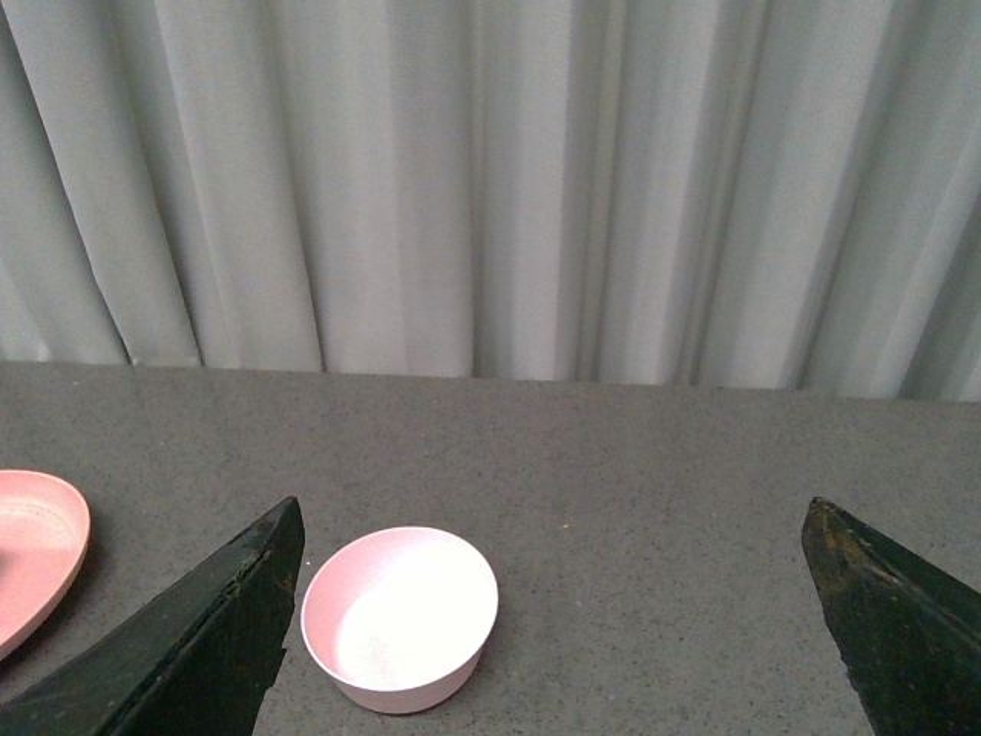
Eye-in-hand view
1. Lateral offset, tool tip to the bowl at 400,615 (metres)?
0.071 m left
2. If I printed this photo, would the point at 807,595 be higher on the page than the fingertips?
No
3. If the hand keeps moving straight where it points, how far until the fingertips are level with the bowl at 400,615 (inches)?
Around 8.1 in
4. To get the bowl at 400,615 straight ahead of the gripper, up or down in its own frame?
Down
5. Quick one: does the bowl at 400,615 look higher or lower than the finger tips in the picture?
Lower
